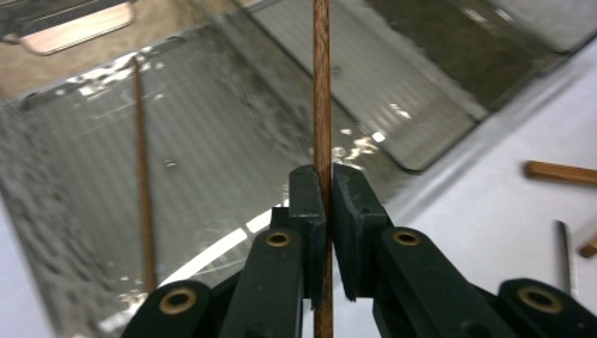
Verify: the thin brown wooden chopstick at [321, 85] has smaller depth from the camera than the spot at [497, 252]. True or false? true
Does the camera see the spot at [197, 169] from a shorter distance than the spot at [532, 114]? True or false? true
Say how far the spot at [532, 114] is from the thin brown wooden chopstick at [321, 85]. [cm] 31.2 centimetres
Find the depth of the spot at [594, 140]. [cm] 29.7 centimetres
What's the z-distance of the spot at [261, 296] from the camera? [cm] 5.3 centimetres
